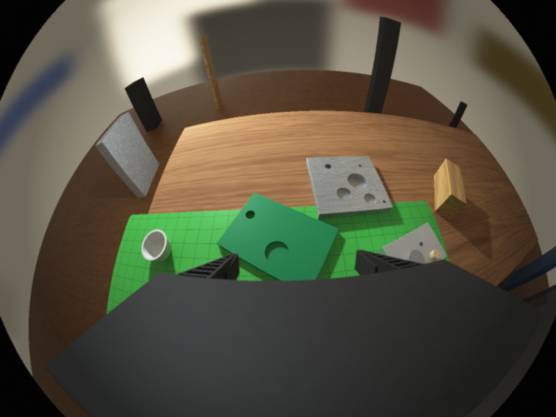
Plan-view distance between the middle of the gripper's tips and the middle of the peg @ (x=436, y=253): 8.3 inches
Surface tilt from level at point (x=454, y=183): 0 deg
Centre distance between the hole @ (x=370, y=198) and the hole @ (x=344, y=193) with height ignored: 2.0 inches
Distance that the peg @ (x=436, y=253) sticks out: 0.4 inches
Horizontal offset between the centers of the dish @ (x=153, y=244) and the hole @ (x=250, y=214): 7.4 inches
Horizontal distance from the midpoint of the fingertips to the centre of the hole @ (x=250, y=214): 5.7 inches
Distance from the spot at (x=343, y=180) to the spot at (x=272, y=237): 6.9 inches
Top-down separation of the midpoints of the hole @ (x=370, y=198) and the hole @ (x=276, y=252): 7.7 inches
